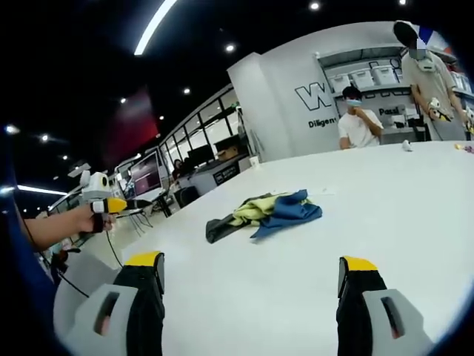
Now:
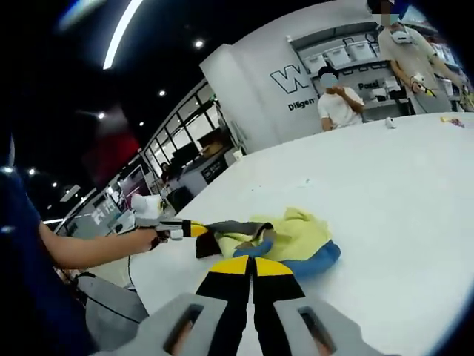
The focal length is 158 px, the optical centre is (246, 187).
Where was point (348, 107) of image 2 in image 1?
[367, 130]
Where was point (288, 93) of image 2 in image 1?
[310, 110]
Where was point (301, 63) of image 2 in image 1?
[326, 81]
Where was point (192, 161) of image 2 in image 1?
[205, 163]
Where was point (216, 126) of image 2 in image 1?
[235, 133]
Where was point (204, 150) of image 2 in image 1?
[220, 154]
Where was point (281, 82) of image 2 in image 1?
[304, 98]
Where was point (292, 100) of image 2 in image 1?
[313, 117]
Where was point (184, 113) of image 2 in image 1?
[205, 116]
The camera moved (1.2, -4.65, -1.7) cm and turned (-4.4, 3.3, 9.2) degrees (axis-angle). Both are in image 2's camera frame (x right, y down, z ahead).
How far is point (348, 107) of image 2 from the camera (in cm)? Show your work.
Match in image 1: (367, 130)
Lens distortion: too large to triangulate
Depth by eye ≈ 110.3 cm
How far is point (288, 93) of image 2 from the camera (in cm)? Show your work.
Match in image 1: (310, 110)
Lens distortion: too large to triangulate
Depth by eye ≈ 227.4 cm
